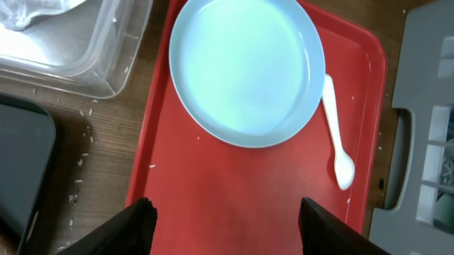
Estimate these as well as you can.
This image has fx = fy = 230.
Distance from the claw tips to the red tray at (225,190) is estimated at 16.9 cm.
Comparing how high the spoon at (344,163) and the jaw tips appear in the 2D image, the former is higher.
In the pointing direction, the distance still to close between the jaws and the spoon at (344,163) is 18.1 cm.
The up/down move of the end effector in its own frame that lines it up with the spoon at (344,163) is 10.4 cm down.
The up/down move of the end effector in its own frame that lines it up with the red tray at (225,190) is 10.6 cm down.
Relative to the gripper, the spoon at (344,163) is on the right.
